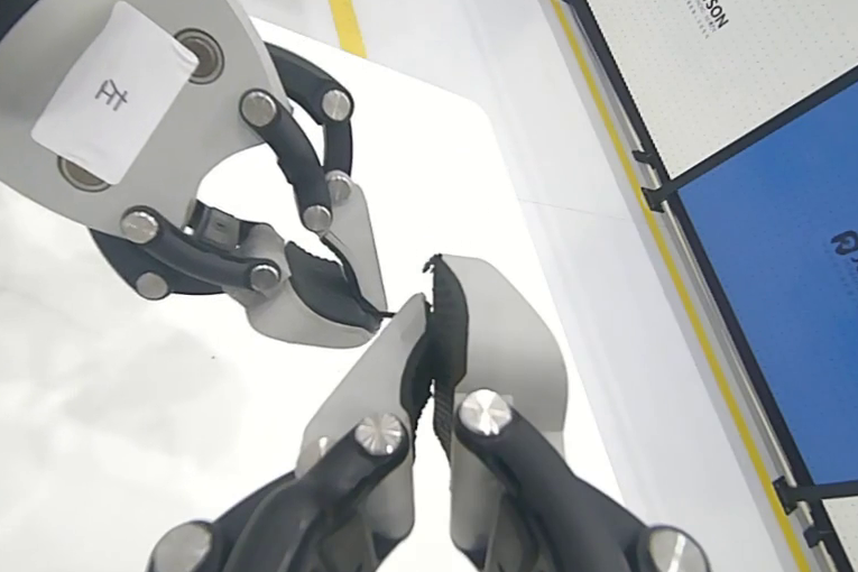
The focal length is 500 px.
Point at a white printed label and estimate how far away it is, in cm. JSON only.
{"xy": [122, 86], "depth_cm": 12.1}
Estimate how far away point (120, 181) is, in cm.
12.9
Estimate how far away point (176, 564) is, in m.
0.066
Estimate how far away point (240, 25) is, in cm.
12.3
